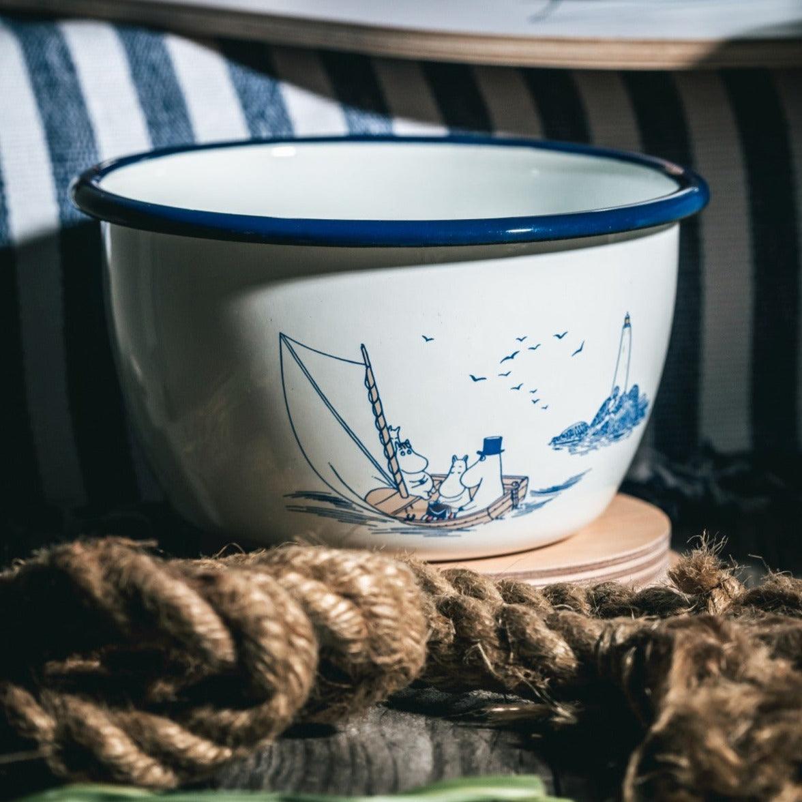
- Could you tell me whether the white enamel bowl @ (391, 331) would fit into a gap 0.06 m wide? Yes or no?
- No
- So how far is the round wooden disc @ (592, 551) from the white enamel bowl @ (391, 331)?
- Close to 0.088 m.
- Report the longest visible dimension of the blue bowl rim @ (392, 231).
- around 0.141 m
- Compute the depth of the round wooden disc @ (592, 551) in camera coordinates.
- Estimated at 0.434 m.
